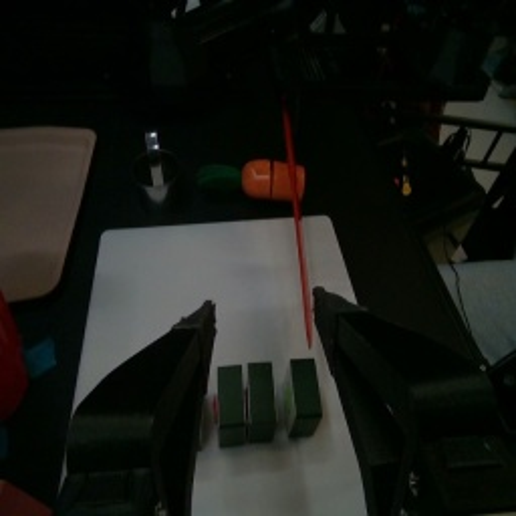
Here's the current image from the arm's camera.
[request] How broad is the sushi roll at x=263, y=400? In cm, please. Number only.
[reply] 1.7
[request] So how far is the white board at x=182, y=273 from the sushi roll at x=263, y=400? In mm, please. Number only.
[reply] 134
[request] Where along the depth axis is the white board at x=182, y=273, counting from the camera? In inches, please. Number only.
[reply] 12.0
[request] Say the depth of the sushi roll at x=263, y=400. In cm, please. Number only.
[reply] 21.5
